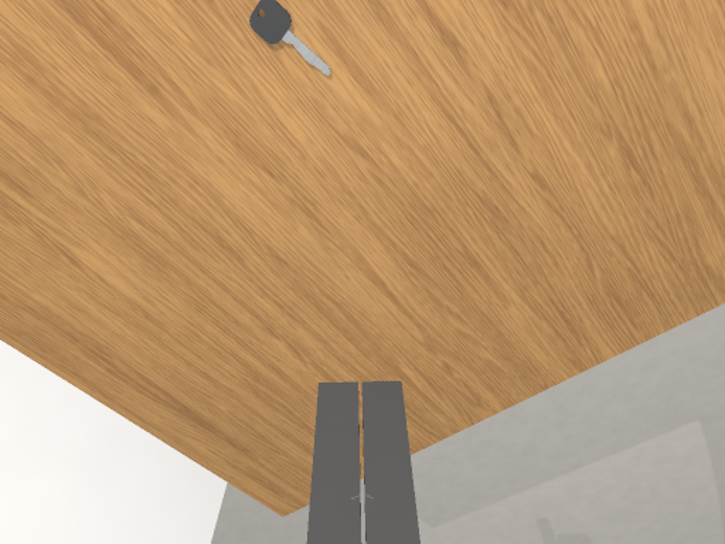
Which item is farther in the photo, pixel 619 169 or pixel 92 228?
pixel 92 228

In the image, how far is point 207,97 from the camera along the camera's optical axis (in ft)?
0.972

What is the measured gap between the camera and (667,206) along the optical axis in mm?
334

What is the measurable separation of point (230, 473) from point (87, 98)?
39.0 cm

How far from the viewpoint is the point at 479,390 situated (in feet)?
1.428

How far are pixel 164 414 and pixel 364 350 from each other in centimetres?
21.1

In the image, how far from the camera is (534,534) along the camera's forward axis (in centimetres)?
214.6

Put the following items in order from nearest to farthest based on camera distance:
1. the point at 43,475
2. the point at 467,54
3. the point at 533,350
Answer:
the point at 467,54 → the point at 533,350 → the point at 43,475

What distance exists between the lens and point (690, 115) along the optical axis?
0.300 meters

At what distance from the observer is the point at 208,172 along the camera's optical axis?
0.323 meters

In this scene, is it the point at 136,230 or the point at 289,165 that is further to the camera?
the point at 136,230

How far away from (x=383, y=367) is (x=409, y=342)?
1.48 inches

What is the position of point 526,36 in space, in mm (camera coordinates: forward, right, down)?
(276, 96, -139)

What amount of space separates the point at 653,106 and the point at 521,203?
97mm

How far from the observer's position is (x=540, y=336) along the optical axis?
1.312ft

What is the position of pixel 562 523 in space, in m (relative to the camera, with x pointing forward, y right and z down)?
(2.094, 0.893, 1.121)

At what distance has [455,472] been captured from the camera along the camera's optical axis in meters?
1.900
